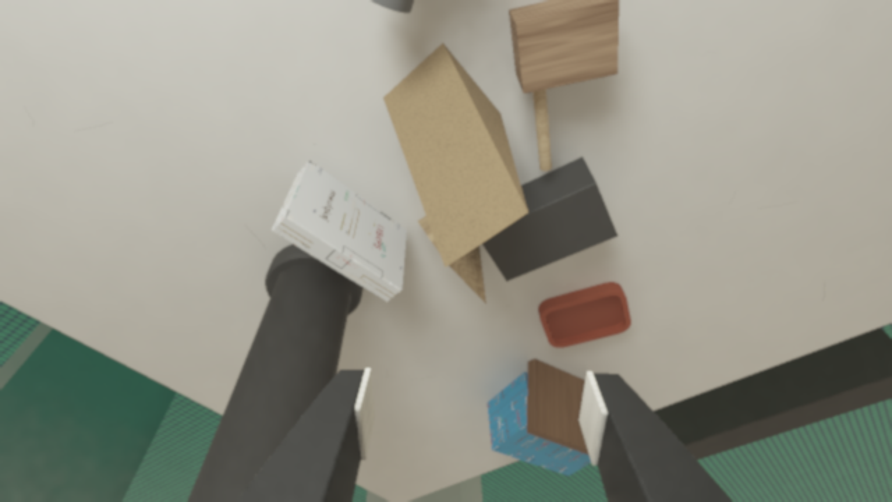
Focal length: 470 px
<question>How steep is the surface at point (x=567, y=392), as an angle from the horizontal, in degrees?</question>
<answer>75</answer>
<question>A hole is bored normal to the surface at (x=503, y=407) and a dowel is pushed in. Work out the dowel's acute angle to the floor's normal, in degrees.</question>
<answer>90</answer>
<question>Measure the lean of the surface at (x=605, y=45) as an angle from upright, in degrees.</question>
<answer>90</answer>
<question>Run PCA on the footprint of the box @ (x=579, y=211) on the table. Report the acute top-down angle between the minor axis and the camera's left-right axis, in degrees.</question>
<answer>62</answer>
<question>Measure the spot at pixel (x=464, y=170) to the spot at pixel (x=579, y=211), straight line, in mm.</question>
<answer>121</answer>
